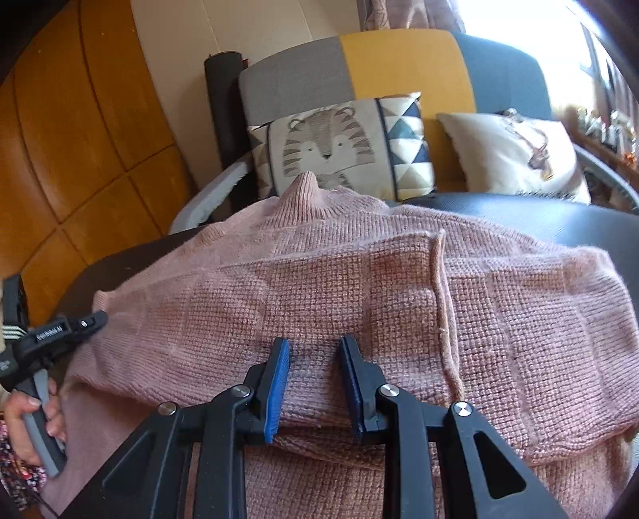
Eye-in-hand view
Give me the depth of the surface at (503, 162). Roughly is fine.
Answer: The surface at (503, 162) has a depth from the camera of 17 inches.
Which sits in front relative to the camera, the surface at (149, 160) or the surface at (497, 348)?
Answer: Between the surface at (149, 160) and the surface at (497, 348), the one more in the foreground is the surface at (497, 348).
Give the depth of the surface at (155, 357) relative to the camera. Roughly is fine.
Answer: By my estimate, the surface at (155, 357) is 5 inches from the camera.
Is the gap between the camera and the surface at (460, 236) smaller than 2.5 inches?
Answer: No.
